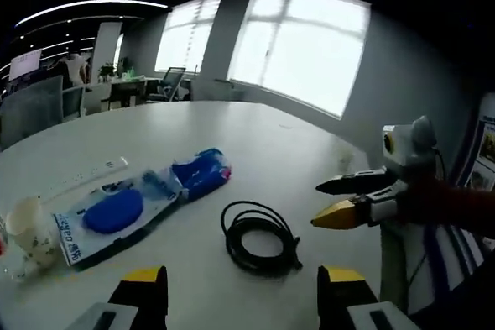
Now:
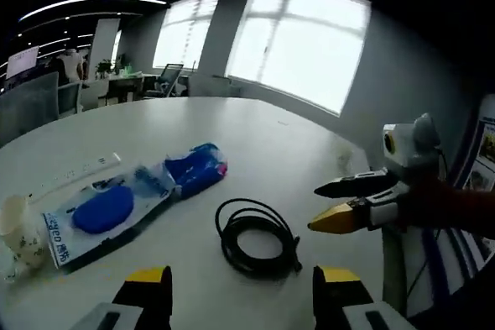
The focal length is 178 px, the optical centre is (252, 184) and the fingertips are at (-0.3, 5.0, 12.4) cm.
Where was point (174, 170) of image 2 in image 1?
[181, 174]
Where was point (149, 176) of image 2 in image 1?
[157, 180]
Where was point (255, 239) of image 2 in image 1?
[258, 239]
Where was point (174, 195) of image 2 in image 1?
[181, 198]
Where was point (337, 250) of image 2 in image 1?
[337, 249]
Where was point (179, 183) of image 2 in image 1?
[186, 186]
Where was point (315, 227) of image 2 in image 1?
[317, 223]
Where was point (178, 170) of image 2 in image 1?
[184, 174]
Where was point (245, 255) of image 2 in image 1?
[249, 254]
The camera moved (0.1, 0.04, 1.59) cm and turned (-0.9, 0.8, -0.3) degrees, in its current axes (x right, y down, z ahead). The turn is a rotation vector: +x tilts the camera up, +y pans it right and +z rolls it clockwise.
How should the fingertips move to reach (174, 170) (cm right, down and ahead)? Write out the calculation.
Same point in image 1: (181, 174)
Lens distortion: small
Corrected for the turn = (181, 174) rotated by (0.9, -0.8, 0.3) degrees = (178, 171)
Shift in x = 178 − 174 = 4 px, too small to triangulate
Estimated depth ≈ 29.5 cm
Right of the camera ≈ -13.9 cm
Down from the camera ≈ -2.5 cm
Offset = (right, down, depth) − fingertips = (-13.9, -2.5, 29.5) − (-0.3, 5.0, 12.4) = (-13.6, -7.5, 17.1) cm
Between the fingers? no
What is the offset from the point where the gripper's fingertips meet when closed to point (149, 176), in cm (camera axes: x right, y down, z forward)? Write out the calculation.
Same point in image 1: (157, 180)
Lens distortion: too large to triangulate
Estimated depth ≈ 27.6 cm
Right of the camera ≈ -18.2 cm
Down from the camera ≈ -1.3 cm
Offset = (right, down, depth) − fingertips = (-18.2, -1.3, 27.6) − (-0.3, 5.0, 12.4) = (-17.9, -6.3, 15.2) cm
Between the fingers? no
